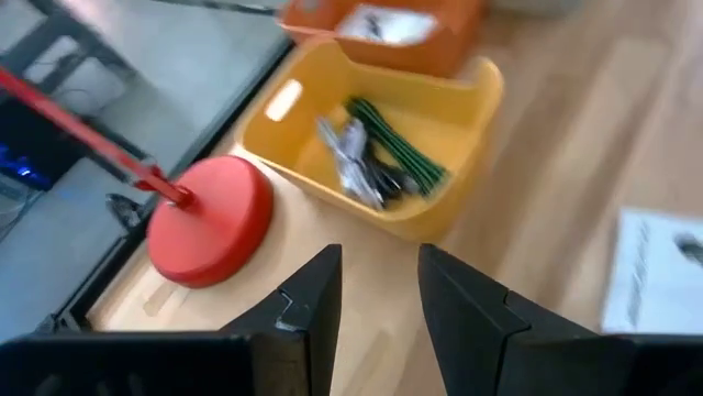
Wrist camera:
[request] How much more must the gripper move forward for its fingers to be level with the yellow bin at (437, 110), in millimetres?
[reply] 237
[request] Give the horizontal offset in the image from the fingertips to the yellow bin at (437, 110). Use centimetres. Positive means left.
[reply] -6.5
